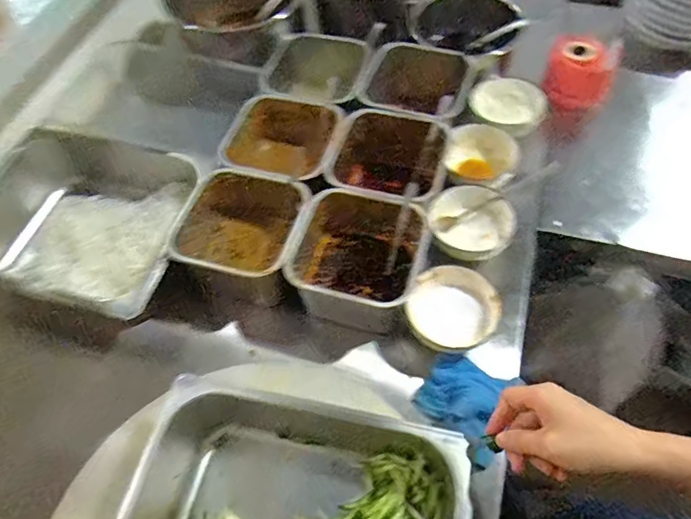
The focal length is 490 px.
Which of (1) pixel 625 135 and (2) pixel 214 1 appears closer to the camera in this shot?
(1) pixel 625 135

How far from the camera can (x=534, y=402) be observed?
43.6 cm

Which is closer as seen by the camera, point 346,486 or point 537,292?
point 346,486

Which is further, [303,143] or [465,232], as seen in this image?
[303,143]

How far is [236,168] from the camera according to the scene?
2.241ft

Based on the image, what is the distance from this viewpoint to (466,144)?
2.591ft

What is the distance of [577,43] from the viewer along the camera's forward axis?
2.752 feet

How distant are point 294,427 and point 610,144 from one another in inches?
26.81

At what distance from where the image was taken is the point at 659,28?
917 millimetres

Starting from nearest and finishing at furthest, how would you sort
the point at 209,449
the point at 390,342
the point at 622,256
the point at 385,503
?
the point at 385,503 < the point at 209,449 < the point at 390,342 < the point at 622,256

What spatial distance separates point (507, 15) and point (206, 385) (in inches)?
31.40

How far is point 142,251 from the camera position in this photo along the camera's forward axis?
2.265 feet

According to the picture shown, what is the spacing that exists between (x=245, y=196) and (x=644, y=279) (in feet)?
2.001

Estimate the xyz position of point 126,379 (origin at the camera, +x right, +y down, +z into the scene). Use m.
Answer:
(-0.357, 0.196, 0.799)

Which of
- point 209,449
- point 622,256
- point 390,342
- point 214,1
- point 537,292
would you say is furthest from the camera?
point 214,1

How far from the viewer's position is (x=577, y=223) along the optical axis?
2.481 ft

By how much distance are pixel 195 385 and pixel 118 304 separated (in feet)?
0.487

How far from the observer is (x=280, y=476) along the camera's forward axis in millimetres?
561

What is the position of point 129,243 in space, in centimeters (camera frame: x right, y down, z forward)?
(-30.9, -2.3, 70.0)

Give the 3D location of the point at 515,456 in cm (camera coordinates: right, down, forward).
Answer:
(15.4, 17.8, 44.2)

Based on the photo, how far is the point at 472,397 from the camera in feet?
1.895

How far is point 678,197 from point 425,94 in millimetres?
447

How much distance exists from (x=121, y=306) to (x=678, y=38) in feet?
3.410
